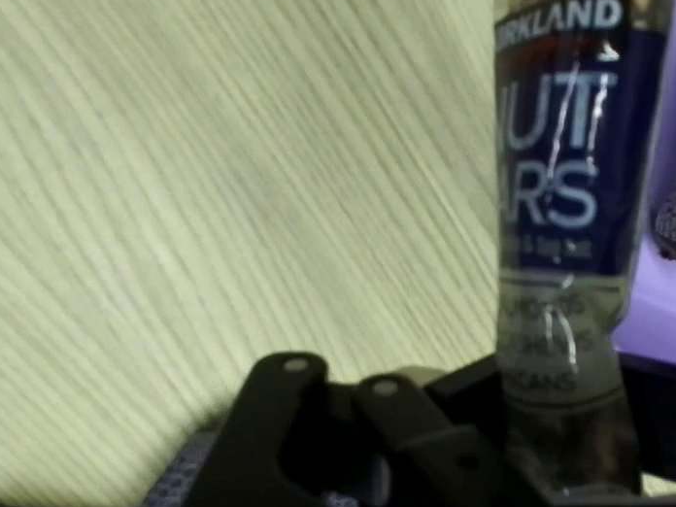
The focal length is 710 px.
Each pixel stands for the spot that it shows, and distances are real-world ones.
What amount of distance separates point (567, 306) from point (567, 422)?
0.021 meters

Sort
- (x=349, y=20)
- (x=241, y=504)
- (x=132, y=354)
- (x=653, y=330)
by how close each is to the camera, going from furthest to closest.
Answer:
1. (x=132, y=354)
2. (x=653, y=330)
3. (x=349, y=20)
4. (x=241, y=504)

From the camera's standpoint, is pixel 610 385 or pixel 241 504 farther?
pixel 610 385

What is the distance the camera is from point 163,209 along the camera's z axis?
0.237 meters

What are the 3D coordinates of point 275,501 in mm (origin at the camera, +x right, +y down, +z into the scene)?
(-8, 32, 93)

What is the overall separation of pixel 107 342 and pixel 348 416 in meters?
0.155

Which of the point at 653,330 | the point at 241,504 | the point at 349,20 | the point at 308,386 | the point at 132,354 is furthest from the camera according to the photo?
the point at 132,354

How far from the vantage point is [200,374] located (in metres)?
0.258

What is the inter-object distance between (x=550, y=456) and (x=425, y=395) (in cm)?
2.9

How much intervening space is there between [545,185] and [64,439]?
0.216 metres

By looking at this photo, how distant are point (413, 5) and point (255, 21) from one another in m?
0.047

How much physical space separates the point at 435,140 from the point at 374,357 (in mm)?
81

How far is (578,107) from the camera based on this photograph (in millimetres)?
113

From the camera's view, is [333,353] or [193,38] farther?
[333,353]

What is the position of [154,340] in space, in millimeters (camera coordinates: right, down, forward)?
(-63, 30, 254)

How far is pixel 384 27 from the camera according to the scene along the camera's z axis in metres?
0.214

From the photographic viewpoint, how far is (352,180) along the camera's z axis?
231mm

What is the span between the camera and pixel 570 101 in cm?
11.3

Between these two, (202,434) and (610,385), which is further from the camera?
(202,434)

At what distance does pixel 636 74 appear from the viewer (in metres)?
0.110

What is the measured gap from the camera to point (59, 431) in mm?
268

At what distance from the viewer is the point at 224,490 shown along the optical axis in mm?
96

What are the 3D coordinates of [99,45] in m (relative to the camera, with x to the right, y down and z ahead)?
(-0.069, -0.061, 0.219)
